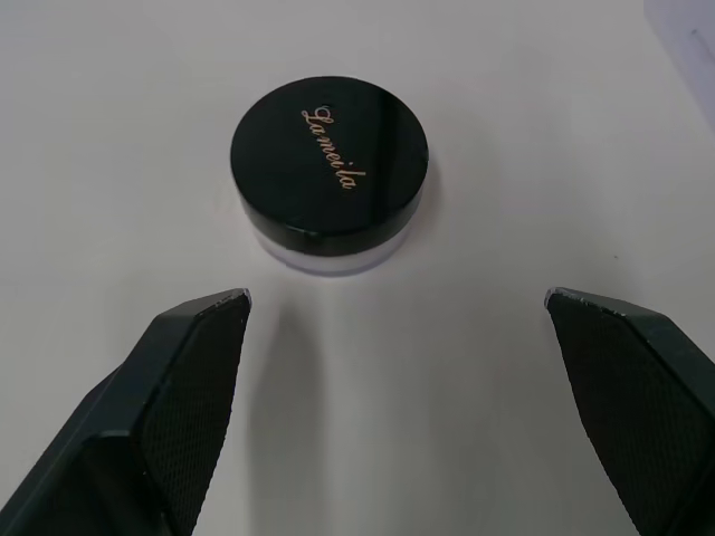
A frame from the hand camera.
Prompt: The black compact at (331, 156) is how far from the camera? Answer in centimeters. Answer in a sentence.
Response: The black compact at (331, 156) sits 11.3 centimeters from the camera.

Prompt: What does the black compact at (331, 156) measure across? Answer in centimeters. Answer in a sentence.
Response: The width of the black compact at (331, 156) is 4.9 centimeters.

